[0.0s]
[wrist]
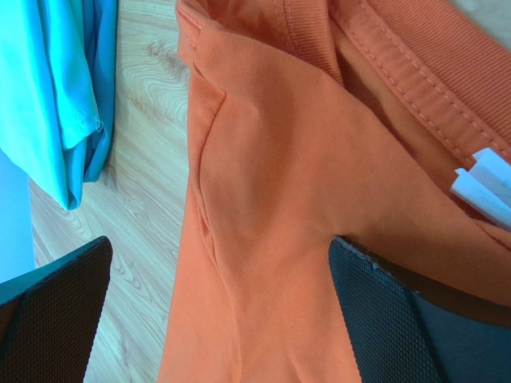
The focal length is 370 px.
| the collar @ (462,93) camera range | 4.5 inches |
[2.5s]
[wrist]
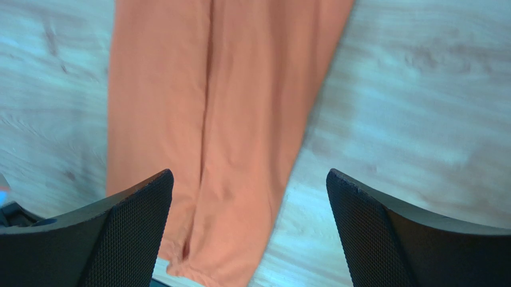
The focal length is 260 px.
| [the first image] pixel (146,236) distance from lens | 11.0 inches |
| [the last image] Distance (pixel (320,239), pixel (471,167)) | 6.0 inches |
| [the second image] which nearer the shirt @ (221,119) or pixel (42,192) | the shirt @ (221,119) |
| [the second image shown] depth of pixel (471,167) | 8.5 inches |
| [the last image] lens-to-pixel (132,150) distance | 12.0 inches |
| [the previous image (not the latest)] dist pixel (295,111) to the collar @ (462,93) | 2.1 inches |
